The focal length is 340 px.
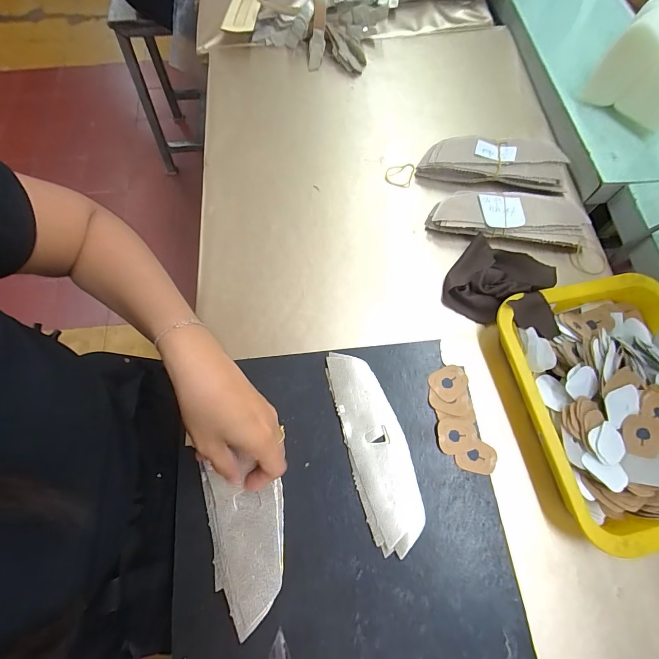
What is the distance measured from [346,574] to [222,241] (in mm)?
397

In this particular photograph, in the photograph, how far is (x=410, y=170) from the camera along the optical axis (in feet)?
1.612

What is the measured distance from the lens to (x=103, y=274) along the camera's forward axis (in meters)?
0.292

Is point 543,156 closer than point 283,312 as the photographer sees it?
No

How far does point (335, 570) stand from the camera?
0.305m

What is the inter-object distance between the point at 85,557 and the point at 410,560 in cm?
25.5

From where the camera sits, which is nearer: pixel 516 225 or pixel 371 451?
pixel 371 451

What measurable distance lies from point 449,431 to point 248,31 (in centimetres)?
68.2

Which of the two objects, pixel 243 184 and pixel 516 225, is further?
pixel 243 184

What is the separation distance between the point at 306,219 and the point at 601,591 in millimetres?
511

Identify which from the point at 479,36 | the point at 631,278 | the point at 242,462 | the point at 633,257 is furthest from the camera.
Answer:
the point at 479,36

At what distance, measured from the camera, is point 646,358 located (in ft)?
1.227

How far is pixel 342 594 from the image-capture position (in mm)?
300

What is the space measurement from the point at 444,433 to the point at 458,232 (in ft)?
0.838

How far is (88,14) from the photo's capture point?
1674 millimetres

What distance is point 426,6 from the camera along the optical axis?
1.990 feet

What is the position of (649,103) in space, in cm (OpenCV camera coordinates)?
(42.7, -30.2, 45.7)

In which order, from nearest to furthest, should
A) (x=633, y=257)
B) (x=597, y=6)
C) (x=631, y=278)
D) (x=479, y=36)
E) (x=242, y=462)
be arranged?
(x=242, y=462) → (x=631, y=278) → (x=633, y=257) → (x=479, y=36) → (x=597, y=6)

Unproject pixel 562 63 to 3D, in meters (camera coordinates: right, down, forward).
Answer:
(0.533, -0.610, 0.784)

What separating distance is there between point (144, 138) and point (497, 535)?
191.3cm

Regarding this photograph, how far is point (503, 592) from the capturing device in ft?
0.990

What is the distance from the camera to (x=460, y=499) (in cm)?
32.7

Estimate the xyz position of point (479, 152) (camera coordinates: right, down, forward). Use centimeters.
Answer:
(20.3, -23.9, 46.2)
